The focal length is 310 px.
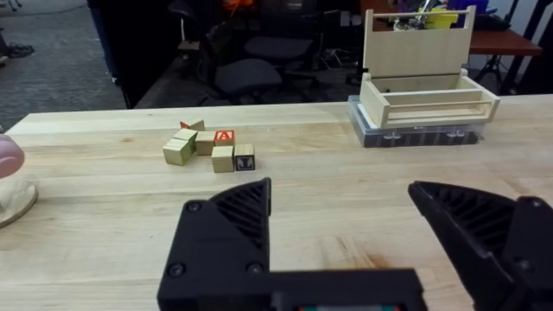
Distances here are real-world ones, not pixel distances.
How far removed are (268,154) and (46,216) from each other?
318mm

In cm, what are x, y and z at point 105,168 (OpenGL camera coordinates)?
(-26.4, -1.4, -49.4)

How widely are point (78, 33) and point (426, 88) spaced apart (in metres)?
4.576

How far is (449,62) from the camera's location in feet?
1.824

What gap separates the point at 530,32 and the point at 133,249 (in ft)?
10.628

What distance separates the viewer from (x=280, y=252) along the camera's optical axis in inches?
14.05

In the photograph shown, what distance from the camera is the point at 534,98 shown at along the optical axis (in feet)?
2.168

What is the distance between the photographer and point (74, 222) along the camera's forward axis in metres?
0.402

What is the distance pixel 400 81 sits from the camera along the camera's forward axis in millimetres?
566

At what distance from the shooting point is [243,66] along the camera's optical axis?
182.3cm

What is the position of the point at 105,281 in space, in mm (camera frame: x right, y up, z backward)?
(-178, -129, -332)

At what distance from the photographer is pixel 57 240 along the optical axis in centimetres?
37.7

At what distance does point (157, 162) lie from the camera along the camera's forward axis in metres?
0.504

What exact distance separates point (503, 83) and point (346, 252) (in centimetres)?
277.6

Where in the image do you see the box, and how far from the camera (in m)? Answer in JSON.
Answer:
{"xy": [423, 82], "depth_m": 0.569}

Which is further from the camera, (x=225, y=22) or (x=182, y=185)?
(x=225, y=22)

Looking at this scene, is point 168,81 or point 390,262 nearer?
point 390,262

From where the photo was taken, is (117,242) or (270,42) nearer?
(117,242)
